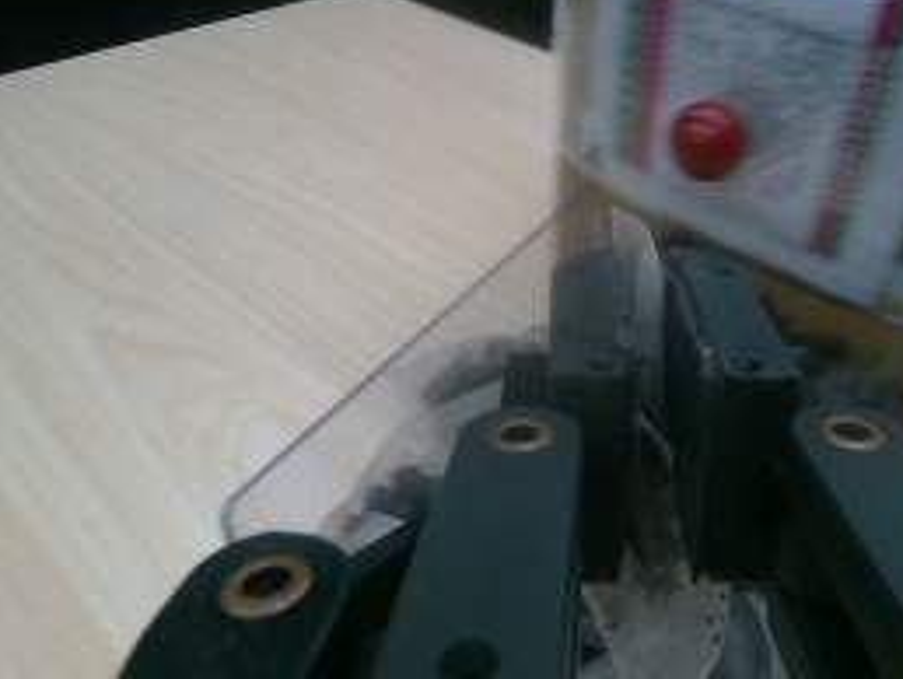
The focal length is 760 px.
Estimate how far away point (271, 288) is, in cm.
32.7
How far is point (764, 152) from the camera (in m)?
0.164
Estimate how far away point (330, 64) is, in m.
0.514
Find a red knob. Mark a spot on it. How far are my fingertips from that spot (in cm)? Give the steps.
Where the fingertips would meet: at (628, 317), depth ≈ 11.2 cm
Red knob: at (705, 145), depth ≈ 15.9 cm
Ahead = object depth - fingertip depth = 15.9 - 11.2 = 4.7 cm
Right of the fingertips ≈ 2.0 cm
Down from the fingertips ≈ -3.2 cm
Distance = √(ahead² + right² + down²) = √(4.7² + 2.0² + (-3.2)²) = 6.0 cm
